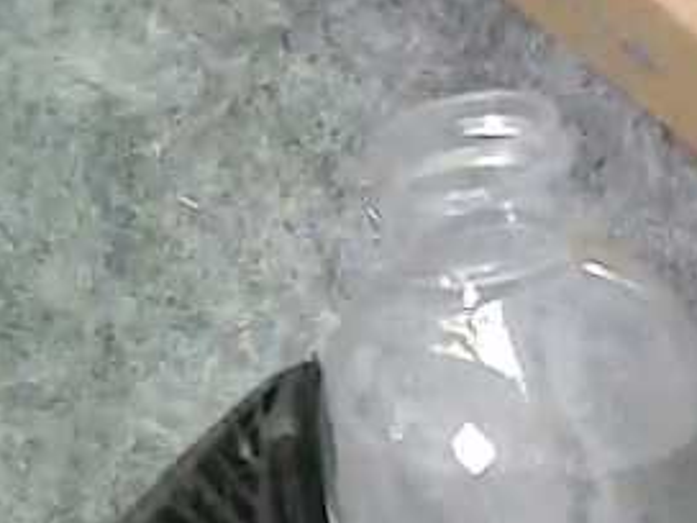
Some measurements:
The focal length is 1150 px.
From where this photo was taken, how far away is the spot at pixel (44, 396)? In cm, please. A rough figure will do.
Approximately 22 cm.

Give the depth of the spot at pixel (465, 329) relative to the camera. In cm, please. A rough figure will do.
Approximately 14 cm.

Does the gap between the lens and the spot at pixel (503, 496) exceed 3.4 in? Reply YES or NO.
YES.

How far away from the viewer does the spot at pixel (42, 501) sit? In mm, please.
Approximately 218 mm.

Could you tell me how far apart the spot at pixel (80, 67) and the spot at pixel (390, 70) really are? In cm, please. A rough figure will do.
Approximately 6 cm.

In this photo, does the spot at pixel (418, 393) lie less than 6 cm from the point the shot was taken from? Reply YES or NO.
NO.

